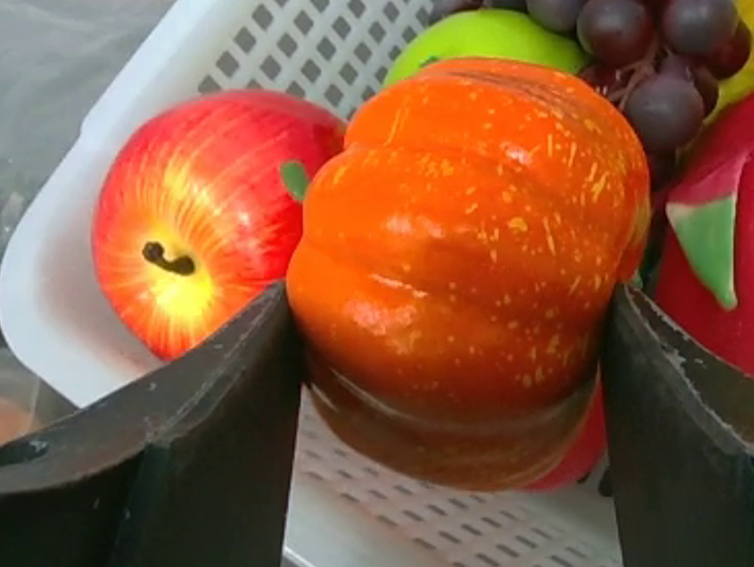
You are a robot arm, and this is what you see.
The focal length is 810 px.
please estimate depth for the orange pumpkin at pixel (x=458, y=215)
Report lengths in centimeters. The camera is 11.7 centimeters from the orange pumpkin at pixel (x=458, y=215).
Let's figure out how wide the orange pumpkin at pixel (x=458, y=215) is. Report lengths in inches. roughly 2.0 inches
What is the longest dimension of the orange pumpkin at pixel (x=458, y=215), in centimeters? Probably 7.1 centimeters.
